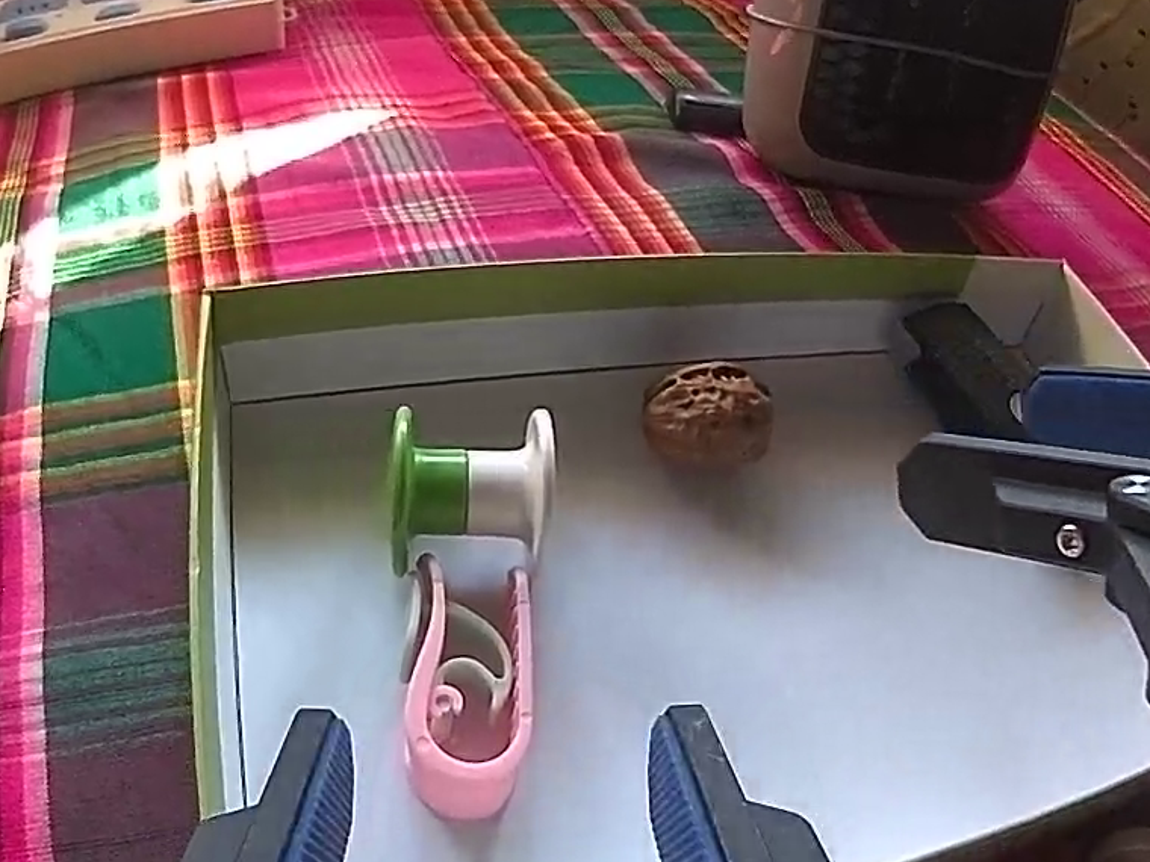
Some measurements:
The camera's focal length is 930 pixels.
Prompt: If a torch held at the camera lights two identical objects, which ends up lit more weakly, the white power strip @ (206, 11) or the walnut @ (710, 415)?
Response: the white power strip

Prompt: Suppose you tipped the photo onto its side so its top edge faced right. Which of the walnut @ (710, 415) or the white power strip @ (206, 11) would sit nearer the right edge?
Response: the white power strip

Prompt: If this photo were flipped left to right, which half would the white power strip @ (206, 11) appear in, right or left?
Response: right

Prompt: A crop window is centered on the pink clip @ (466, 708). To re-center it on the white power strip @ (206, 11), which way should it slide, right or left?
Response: left

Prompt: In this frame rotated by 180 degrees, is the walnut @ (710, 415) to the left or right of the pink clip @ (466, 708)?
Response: left

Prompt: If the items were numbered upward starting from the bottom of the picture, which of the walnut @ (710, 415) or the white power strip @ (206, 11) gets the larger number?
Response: the white power strip

